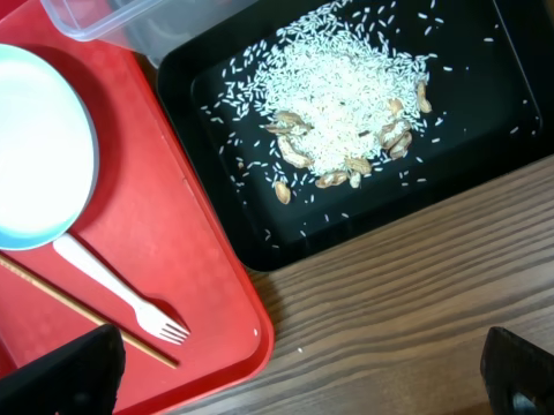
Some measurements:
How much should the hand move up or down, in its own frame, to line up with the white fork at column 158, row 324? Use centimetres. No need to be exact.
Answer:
Shift 18 centimetres down.
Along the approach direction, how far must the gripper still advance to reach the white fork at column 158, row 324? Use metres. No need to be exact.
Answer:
0.20 metres along the approach axis.
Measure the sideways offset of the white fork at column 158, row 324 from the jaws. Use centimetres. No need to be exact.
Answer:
Should be 14 centimetres left.
